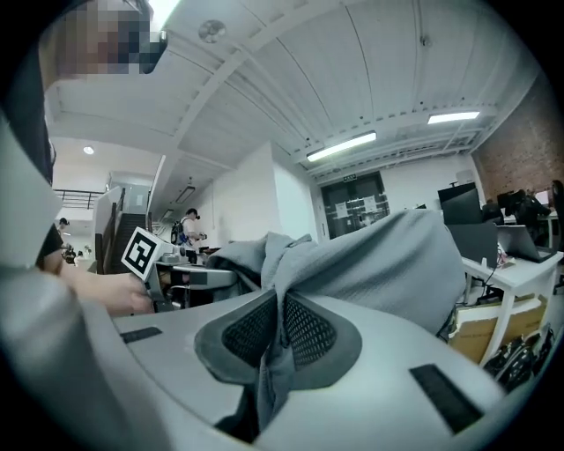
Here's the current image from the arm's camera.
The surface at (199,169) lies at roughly 104.1 inches from the camera.
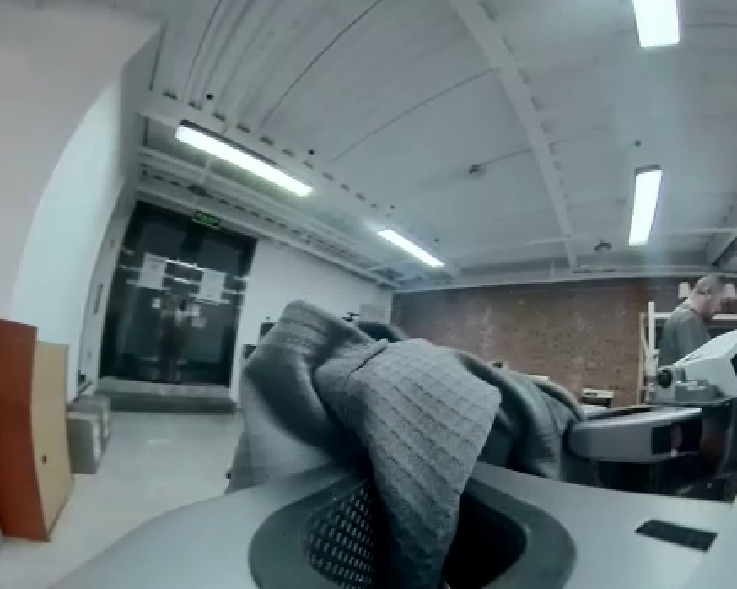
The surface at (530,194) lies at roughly 91.2 inches from the camera.
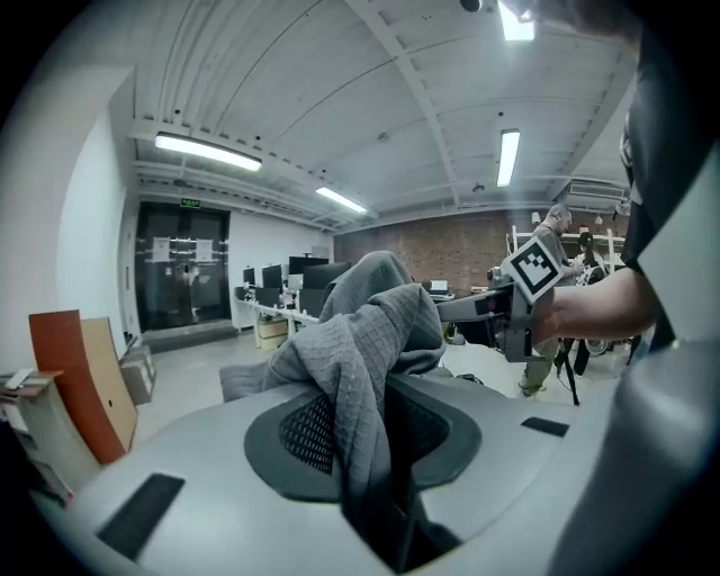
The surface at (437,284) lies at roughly 136.8 inches from the camera.
